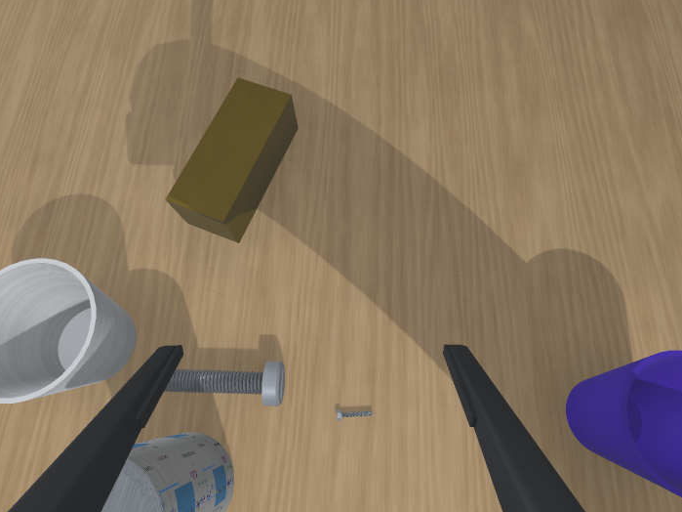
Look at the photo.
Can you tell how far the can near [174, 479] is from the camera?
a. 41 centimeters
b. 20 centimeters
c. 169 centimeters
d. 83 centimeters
b. 20 centimeters
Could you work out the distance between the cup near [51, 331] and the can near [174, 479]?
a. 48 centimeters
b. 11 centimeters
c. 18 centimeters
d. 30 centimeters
c. 18 centimeters
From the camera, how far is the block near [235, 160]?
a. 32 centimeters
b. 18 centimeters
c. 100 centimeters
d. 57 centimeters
a. 32 centimeters
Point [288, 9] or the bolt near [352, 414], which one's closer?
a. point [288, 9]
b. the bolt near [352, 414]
b. the bolt near [352, 414]
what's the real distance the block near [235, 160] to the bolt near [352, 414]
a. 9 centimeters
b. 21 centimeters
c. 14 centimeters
b. 21 centimeters
